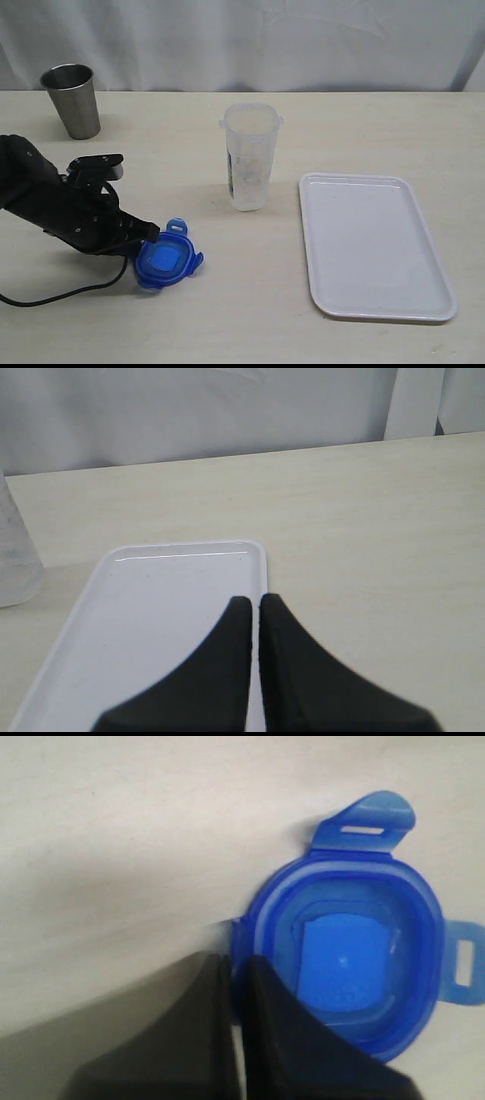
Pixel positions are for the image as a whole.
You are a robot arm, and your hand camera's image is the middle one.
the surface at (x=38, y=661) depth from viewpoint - 343 millimetres.
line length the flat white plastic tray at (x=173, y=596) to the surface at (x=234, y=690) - 344 millimetres.
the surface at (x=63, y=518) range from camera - 562 millimetres.
